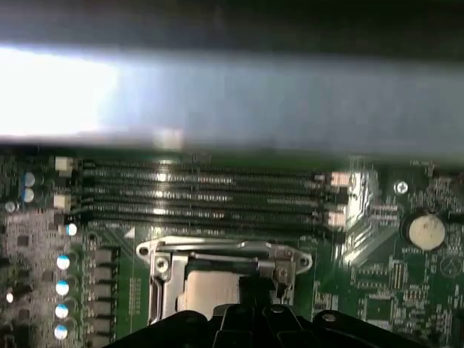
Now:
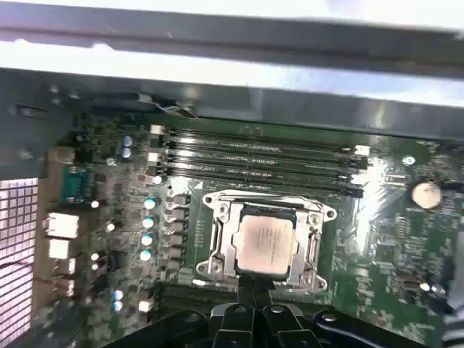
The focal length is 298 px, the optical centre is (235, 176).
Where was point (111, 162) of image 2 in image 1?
[11, 206]
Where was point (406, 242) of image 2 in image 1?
[403, 293]
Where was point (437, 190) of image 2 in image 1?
[439, 225]
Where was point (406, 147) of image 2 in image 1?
[396, 170]
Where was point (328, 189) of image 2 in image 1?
[300, 231]
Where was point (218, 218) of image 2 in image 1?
[156, 276]
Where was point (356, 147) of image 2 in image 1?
[332, 174]
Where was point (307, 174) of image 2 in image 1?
[270, 212]
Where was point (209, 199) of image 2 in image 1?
[145, 250]
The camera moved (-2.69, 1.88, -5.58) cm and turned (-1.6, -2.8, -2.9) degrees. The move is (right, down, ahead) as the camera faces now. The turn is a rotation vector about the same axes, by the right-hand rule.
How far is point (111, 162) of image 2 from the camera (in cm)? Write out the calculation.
Same point in image 1: (11, 206)
Lens distortion: small
With the camera's turn undone = (11, 206) rotated by (1.6, 2.8, 2.9) degrees = (32, 186)
Parallax in x = 32 - 111 = -79 px
Pixels from centre = 32 - 235 = -203 px
Depth = (focal length × move right - pixels from centre × move ahead) / parallax = (298 × (-2.69) - (-203) × (-5.58)) / (-79) = (-801.62 - 1132.74) / (-79) = -1934.36 / (-79) = 24.5 cm
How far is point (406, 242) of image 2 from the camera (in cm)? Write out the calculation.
Same point in image 1: (403, 293)
Lens distortion: small
With the camera's turn undone = (403, 293) rotated by (1.6, 2.8, 2.9) degrees = (415, 296)
Parallax in y = 296 - 242 = 54 px
Pixels from centre = 296 - 176 = 120 px
Depth = (focal length × move down - pixels from centre × move ahead) / parallax = (298 × 1.88 - 120 × (-5.58)) / 54 = (560.24 - (-669.6)) / 54 = 1229.84 / 54 = 22.8 cm
